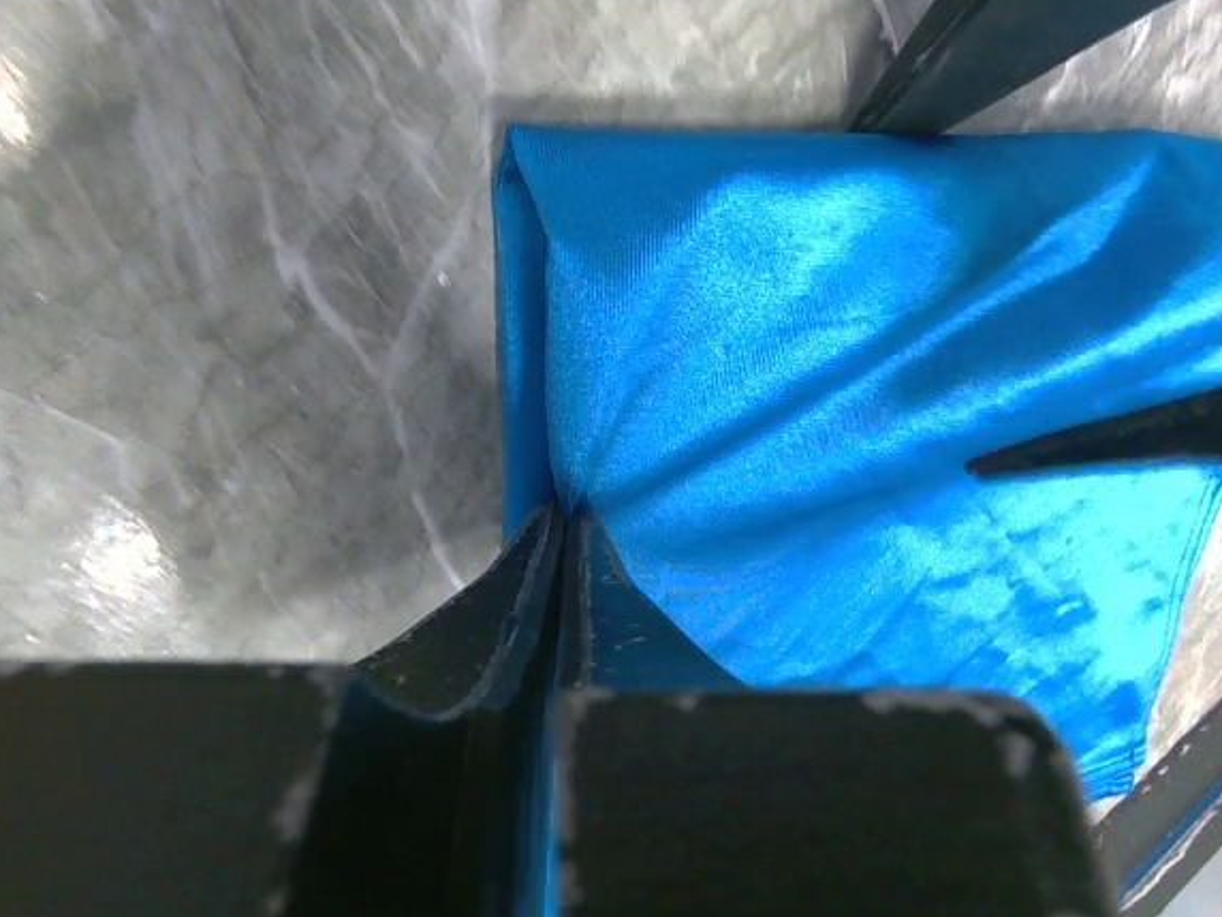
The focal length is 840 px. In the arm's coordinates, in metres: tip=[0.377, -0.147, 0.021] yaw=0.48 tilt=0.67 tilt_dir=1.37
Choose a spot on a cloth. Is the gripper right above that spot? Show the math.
Cloth: pixel (768, 336)
Going straight down, the gripper lands at: (546, 504)
Error right in the picture ≈ 0.044 m
Error up in the picture ≈ 0.029 m
Picture right, in the arm's axes = (cos(yaw), sin(yaw)) = (cos(0.48), sin(0.48)) = (0.887, 0.462)
Picture up, in the arm's axes = (-sin(yaw), cos(yaw)) = (-0.462, 0.887)
Move = error right × picture right + error up × picture up = 0.044 × (0.887, 0.462) + 0.029 × (-0.462, 0.887) = (0.026, 0.046) m
New position = tip + move = (0.377, -0.147) + (0.026, 0.046) = (0.403, -0.101) m
Distance to move = √(0.026² + 0.046²) = 0.053 m
Lined up (within 0.02 m)? 0.053 ≥ 0.02, so no
